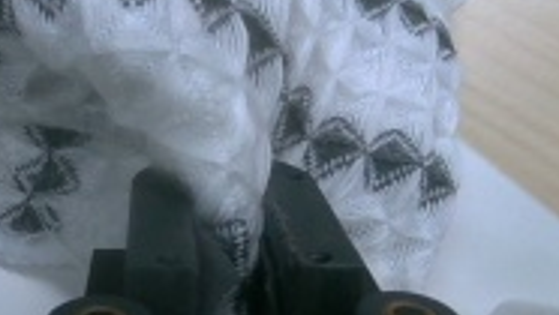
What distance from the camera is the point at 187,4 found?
3.08 inches

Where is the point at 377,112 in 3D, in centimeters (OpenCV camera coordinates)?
(1.4, -0.6, 9.9)

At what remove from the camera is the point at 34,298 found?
0.109 m

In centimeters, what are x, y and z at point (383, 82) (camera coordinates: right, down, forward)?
(1.5, -1.1, 10.2)

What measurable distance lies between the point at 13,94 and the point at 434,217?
63 mm

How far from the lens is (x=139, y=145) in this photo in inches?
3.39

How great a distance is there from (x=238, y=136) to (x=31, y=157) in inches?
1.25

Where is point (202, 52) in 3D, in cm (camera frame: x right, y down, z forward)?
(-0.9, -1.3, 7.9)

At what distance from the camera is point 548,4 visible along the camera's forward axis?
20.4cm

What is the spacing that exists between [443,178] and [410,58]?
20 millimetres

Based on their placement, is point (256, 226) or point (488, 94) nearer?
point (256, 226)

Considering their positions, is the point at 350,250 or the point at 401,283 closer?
the point at 350,250

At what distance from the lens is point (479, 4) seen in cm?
19.8

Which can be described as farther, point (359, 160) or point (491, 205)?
point (491, 205)

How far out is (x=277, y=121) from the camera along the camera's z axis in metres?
0.094

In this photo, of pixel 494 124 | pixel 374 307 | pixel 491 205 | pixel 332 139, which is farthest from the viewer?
pixel 494 124

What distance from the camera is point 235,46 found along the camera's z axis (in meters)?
0.082

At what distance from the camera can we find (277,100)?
91 millimetres

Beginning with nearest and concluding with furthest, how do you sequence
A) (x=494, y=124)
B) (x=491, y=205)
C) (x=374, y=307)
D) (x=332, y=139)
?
1. (x=374, y=307)
2. (x=332, y=139)
3. (x=491, y=205)
4. (x=494, y=124)

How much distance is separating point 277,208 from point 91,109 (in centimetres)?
2.8

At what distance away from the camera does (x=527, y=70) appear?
0.190 m

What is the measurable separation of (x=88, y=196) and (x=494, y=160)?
0.112m
